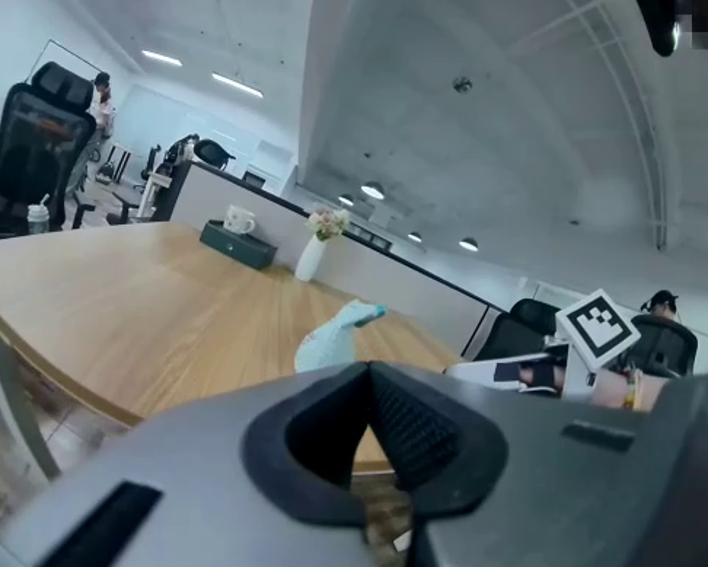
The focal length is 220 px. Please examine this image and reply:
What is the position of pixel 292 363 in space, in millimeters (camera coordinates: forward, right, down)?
(351, -101, 133)

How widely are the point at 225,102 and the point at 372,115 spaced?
343.2cm

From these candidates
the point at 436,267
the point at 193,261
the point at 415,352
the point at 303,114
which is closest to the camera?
the point at 193,261

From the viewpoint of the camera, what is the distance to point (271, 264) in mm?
845

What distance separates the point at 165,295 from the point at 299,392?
0.39 metres

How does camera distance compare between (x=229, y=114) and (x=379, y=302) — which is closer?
(x=379, y=302)

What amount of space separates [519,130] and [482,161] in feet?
3.22

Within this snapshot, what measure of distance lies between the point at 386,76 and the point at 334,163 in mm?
3076

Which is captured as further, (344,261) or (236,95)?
(236,95)

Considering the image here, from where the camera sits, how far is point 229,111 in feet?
12.03

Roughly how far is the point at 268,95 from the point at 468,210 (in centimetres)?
545.4

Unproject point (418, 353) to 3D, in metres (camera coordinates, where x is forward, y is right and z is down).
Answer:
(0.657, 0.198, 0.220)

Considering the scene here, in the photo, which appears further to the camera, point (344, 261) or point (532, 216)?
point (532, 216)

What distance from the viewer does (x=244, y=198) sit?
0.78m

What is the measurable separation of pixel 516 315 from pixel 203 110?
252.20 inches

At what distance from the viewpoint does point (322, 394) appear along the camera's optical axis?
85mm

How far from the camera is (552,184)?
106.73 inches

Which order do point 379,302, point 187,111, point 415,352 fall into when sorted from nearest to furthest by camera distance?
point 415,352, point 379,302, point 187,111

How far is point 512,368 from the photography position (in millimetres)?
171

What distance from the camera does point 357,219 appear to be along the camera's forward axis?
21.886ft

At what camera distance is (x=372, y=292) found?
3.406 ft

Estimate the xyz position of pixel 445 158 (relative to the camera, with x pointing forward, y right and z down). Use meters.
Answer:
(3.574, 1.742, -2.375)

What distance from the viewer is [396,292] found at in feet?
3.53
